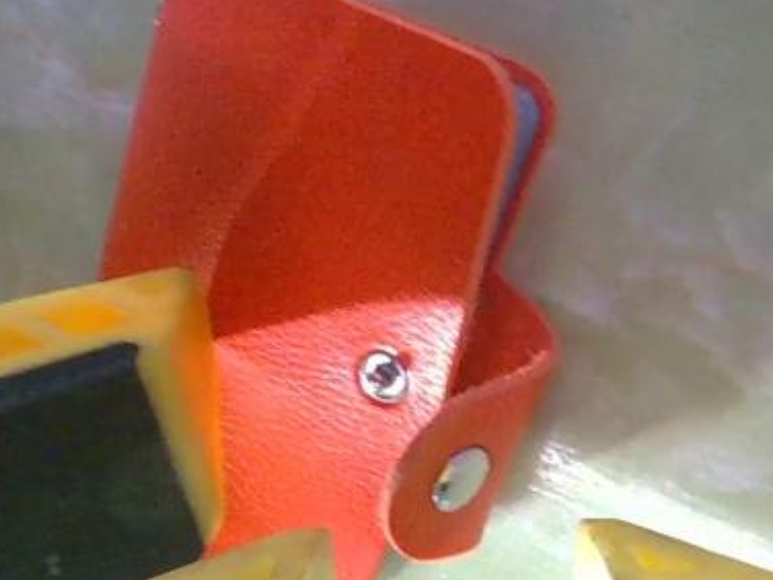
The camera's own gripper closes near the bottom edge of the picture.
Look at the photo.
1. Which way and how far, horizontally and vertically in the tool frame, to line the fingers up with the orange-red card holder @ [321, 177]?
19 millimetres left, then 33 millimetres up
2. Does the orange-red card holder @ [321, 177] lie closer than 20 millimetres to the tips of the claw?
no
